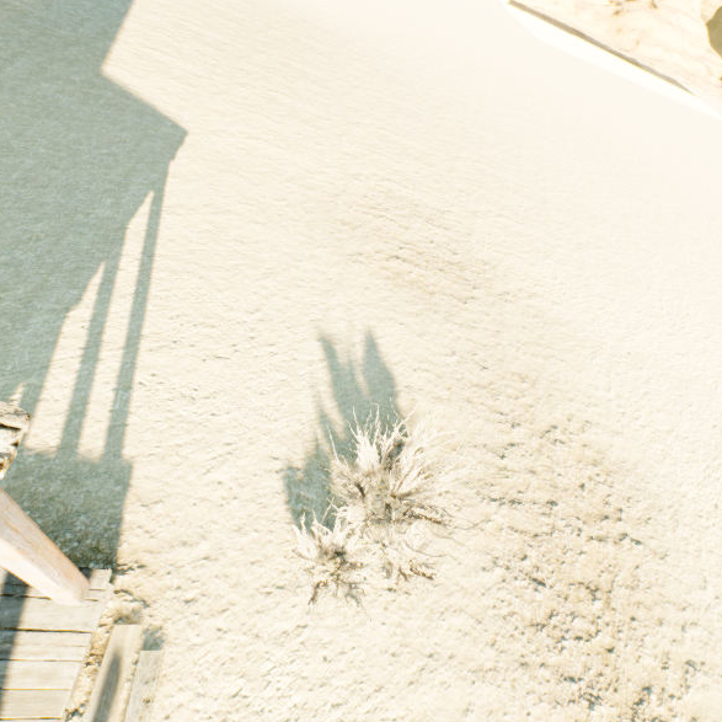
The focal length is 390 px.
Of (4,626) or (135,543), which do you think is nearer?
(4,626)

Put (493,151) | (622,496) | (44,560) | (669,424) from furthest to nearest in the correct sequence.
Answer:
(493,151) → (669,424) → (622,496) → (44,560)

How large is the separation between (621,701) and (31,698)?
6.03 m

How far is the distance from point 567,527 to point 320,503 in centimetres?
380

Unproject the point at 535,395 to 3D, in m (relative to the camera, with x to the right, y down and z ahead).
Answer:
(3.33, 0.67, 7.54)

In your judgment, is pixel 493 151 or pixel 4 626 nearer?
pixel 4 626

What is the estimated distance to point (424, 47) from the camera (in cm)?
2435

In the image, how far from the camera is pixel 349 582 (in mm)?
4284

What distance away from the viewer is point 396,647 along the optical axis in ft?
13.9

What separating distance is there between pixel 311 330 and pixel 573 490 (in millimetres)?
5065

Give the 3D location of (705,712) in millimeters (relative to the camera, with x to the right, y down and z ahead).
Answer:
(4258, 4359, 4802)

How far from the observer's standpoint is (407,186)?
11560 mm

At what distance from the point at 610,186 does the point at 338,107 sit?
12659 mm

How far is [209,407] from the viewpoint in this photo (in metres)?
5.33

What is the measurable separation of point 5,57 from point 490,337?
1285 cm

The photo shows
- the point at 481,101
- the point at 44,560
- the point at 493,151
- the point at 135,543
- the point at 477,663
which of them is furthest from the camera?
the point at 481,101

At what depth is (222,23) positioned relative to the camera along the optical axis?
15.5 m

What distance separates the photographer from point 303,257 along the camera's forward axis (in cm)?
800

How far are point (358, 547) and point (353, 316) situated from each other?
4.20m

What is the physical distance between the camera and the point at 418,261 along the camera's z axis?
9.24m

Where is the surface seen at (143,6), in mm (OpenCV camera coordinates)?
(-7659, -12417, 14082)

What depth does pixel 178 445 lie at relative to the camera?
4875 millimetres

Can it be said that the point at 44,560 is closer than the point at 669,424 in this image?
Yes
